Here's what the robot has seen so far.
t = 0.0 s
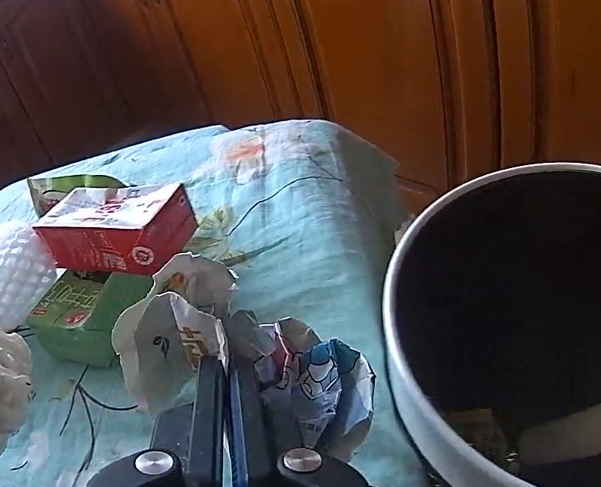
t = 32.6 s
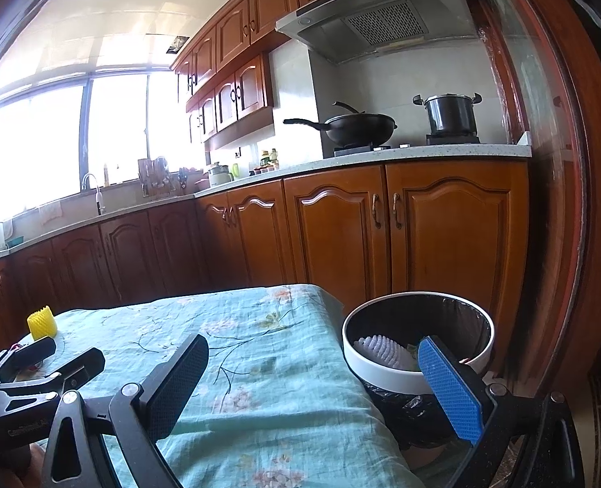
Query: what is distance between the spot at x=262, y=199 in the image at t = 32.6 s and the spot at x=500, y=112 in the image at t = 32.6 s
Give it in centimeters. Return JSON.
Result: {"answer_cm": 125.4}
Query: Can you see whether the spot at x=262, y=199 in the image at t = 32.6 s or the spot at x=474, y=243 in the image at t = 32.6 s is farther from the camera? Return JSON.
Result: {"answer": "spot at x=262, y=199 in the image at t = 32.6 s"}
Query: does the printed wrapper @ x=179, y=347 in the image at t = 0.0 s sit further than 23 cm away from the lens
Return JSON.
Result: {"answer": false}
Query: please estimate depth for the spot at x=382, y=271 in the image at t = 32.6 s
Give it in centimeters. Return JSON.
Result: {"answer_cm": 84.6}
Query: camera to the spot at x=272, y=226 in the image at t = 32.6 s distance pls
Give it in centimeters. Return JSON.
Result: {"answer_cm": 116.9}
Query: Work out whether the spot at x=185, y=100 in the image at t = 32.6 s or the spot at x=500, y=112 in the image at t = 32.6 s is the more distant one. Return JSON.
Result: {"answer": "spot at x=185, y=100 in the image at t = 32.6 s"}
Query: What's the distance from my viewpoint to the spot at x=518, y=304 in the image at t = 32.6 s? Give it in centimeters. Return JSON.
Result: {"answer_cm": 54.0}
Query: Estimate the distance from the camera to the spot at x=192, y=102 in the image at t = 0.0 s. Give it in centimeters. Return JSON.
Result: {"answer_cm": 128.8}
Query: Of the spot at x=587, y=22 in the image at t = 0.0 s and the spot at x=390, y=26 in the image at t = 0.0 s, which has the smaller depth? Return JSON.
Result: {"answer": "spot at x=587, y=22 in the image at t = 0.0 s"}
